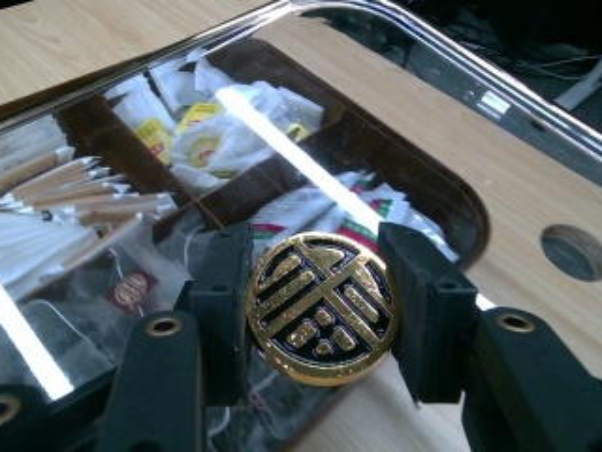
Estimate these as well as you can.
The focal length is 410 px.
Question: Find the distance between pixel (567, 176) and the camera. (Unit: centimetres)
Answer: It's 35.6 cm away.

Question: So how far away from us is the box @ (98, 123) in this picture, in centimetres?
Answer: Looks like 28.6 cm.

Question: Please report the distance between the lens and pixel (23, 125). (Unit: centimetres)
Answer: About 24.4 cm.

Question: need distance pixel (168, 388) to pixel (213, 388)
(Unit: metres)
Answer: 0.022 m or so.

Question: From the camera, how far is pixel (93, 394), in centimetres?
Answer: The camera is 6.2 cm from pixel (93, 394).

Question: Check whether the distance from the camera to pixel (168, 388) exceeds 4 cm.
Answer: Yes.

